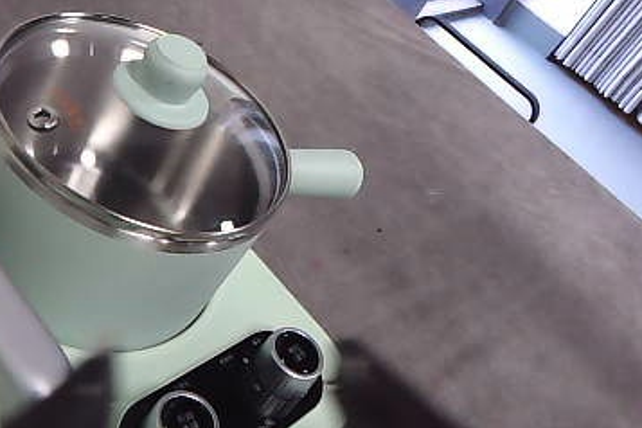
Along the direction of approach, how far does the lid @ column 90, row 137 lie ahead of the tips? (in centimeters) Around 24.7 cm.
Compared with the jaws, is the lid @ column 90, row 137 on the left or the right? Left.
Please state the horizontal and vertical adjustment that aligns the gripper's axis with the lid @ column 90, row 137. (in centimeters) Left by 6.3 cm, down by 4.4 cm.
